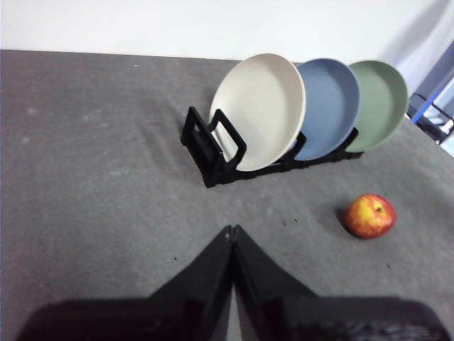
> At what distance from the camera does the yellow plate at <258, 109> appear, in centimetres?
Its depth is about 57.2 centimetres.
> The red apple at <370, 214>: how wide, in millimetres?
Maybe 80 millimetres.
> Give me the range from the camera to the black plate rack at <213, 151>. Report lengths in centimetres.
I'd estimate 53.2 centimetres.
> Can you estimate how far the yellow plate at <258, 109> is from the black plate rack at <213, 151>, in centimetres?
Best guess: 11.7 centimetres.
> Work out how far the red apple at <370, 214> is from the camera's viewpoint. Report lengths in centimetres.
Maybe 51.9 centimetres.
